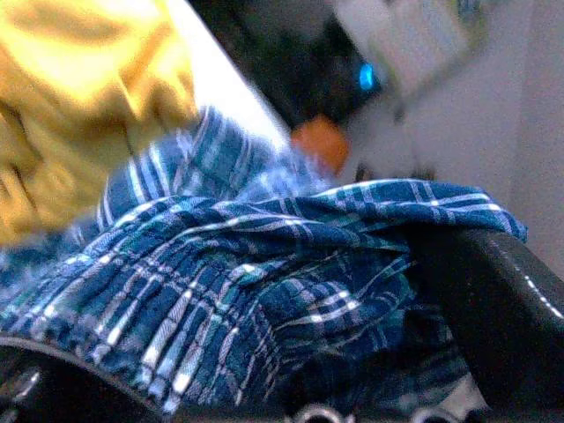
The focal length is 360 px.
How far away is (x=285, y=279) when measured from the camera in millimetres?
81

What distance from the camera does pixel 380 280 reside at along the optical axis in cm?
9.1

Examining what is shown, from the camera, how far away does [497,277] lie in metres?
0.066

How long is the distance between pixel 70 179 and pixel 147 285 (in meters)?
0.123

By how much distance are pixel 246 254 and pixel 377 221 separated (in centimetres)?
3.4

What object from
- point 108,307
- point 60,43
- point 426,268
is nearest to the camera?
point 108,307

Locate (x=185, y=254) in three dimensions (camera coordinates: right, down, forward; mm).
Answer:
(-19, 9, 71)

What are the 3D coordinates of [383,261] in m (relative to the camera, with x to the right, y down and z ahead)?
(0.026, 0.014, 0.091)

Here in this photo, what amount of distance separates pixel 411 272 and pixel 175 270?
0.059 m

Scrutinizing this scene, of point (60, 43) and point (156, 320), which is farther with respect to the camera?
point (60, 43)

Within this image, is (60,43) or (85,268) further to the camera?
(60,43)

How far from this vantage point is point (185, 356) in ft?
0.219

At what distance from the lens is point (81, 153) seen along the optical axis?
0.527ft

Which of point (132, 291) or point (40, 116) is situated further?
point (40, 116)

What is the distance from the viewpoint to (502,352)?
2.49 inches

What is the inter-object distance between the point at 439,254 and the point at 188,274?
2.20 inches

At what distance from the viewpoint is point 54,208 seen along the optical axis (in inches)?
6.48

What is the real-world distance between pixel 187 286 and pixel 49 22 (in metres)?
0.136

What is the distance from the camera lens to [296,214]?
0.284ft

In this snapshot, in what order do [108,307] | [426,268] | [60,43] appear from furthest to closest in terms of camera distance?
[60,43] > [426,268] > [108,307]

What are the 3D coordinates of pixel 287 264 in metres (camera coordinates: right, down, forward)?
(0.001, 0.013, 0.082)

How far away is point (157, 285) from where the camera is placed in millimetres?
67
